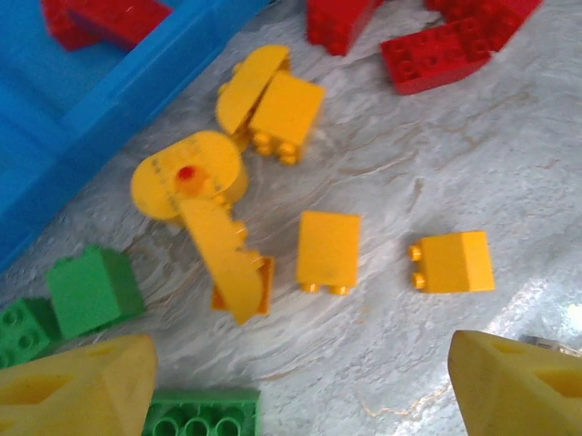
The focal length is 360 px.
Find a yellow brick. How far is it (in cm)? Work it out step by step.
Location: (284, 118)
Opposite edges: (270, 153), (300, 79)
Size in the image = √((300 − 270)² + (153 − 79)²) = 80 px
Actual size ≈ 4.7 cm
Depth = focal length × actual size ÷ size in the image = 360 × 4.7 ÷ 80 = 21.1 cm
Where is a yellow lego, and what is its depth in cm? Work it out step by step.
Location: (453, 261)
Opposite edges: (418, 267), (489, 259)
Size in the image = √((489 − 418)² + (267 − 259)²) = 71 px
Actual size ≈ 3.7 cm
Depth = focal length × actual size ÷ size in the image = 360 × 3.7 ÷ 71 = 18.8 cm
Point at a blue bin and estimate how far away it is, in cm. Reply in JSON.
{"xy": [77, 113], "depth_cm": 17.6}
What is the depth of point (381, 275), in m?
0.215
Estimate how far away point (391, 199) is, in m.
0.224
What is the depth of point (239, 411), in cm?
18.6
